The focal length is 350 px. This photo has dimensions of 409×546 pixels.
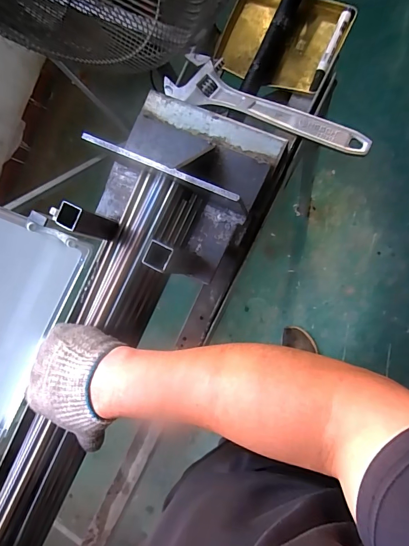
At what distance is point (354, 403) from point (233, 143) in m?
0.32

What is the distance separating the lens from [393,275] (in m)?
1.31

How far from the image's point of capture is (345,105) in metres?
1.37

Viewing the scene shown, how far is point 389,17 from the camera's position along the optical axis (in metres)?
1.31

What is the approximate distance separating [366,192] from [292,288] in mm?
460

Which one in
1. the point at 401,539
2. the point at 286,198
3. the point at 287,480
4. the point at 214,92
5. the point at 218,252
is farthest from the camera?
the point at 286,198

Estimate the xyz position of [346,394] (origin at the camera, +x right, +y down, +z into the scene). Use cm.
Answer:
(10.6, 9.1, 26.5)

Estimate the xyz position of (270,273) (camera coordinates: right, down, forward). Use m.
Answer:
(0.257, 0.001, 1.379)

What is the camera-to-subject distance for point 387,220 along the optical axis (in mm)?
1318

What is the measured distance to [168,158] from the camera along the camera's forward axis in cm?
44.1

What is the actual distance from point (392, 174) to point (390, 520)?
1.39m

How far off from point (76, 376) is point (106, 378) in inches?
1.45

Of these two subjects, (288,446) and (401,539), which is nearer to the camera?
(401,539)

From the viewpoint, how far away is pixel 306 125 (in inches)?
18.32

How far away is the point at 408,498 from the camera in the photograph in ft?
0.63

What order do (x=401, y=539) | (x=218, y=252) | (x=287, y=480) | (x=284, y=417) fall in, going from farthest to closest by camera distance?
1. (x=218, y=252)
2. (x=287, y=480)
3. (x=284, y=417)
4. (x=401, y=539)

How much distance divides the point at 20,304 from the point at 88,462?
0.93 metres

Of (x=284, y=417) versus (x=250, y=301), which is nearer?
(x=284, y=417)

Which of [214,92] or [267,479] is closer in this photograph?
[267,479]

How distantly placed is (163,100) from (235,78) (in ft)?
0.49

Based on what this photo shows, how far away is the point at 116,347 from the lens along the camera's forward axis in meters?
0.37

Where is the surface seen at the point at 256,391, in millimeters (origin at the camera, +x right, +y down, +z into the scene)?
(43, 98, 292)

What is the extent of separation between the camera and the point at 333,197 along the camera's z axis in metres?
1.36
